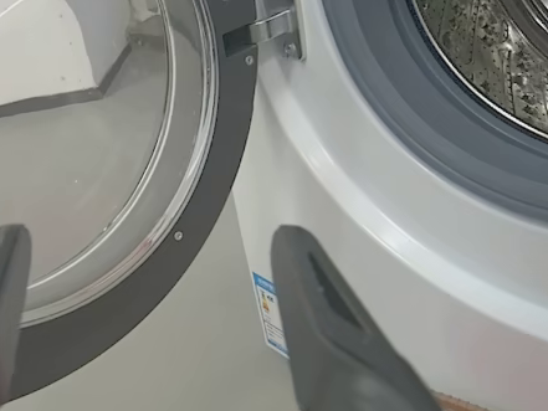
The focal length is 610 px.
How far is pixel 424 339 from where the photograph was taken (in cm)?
50.8

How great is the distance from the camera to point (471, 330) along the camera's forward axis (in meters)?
0.470

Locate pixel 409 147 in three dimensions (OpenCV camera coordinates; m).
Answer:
(0.092, -0.042, 0.452)

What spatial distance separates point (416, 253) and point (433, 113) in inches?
4.16

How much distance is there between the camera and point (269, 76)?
49.7cm

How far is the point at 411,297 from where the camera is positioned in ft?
1.631

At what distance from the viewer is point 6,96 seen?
341 mm

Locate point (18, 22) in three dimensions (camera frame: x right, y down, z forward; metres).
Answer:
(-0.149, -0.108, 0.331)

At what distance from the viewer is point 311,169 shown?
50.9 centimetres

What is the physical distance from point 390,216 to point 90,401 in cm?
40.4

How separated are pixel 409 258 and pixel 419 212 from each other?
36 mm

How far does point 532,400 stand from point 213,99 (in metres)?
0.292

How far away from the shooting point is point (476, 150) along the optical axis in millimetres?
437

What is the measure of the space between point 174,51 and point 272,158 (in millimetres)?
156

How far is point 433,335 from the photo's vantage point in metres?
0.500

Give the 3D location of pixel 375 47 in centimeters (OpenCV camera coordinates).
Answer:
(7.0, -11.1, 44.4)

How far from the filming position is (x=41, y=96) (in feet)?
1.168
